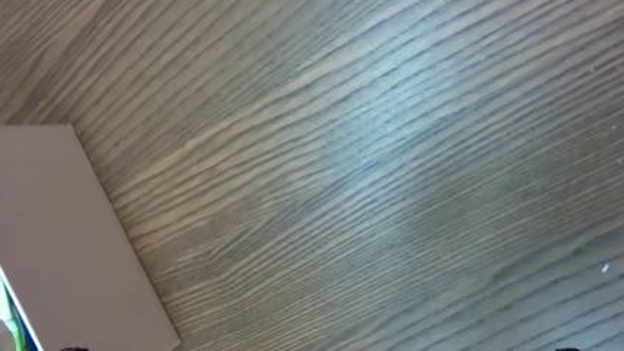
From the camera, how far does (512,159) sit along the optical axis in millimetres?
266

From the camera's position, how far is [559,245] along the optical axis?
26.3cm

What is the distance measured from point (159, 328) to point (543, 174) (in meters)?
0.274

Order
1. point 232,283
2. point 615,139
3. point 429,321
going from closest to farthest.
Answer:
point 615,139 < point 429,321 < point 232,283

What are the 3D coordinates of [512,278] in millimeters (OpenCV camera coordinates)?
(117, 61, 273)

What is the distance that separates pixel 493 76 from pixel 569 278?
0.401ft

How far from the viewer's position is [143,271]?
1.150 feet

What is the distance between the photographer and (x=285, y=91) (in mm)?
303

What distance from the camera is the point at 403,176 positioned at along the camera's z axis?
286mm

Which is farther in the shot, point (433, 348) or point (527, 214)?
point (433, 348)

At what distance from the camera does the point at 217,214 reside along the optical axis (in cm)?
32.8

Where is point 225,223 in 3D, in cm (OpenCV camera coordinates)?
(-6.0, 3.4, 32.7)

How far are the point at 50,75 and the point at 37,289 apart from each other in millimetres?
172

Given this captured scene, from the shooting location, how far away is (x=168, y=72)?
1.076 ft

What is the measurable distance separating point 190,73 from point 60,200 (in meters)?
0.121

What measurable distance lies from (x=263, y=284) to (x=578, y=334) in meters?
0.196

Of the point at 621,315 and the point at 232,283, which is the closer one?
the point at 621,315

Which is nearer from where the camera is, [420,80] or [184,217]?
[420,80]

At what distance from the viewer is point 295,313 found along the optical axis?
0.318 m

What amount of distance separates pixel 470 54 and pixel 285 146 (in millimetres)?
123

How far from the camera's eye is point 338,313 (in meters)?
0.308

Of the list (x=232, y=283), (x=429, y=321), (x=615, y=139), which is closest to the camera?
(x=615, y=139)

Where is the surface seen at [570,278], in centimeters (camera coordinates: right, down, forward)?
(14.7, 5.9, 26.3)
